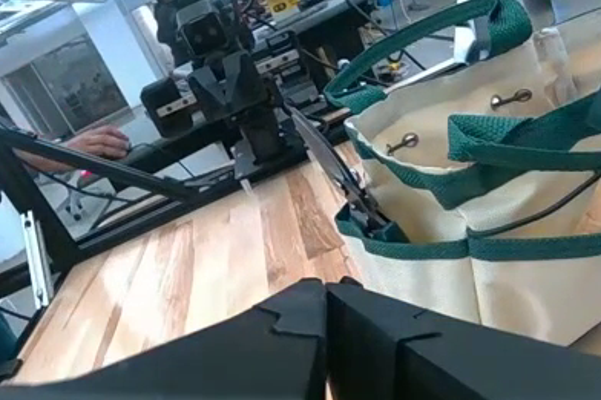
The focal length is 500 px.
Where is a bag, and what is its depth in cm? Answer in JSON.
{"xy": [479, 255], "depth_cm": 22.7}
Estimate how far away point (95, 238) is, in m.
0.804
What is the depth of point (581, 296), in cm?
23.2
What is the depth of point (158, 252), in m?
0.679
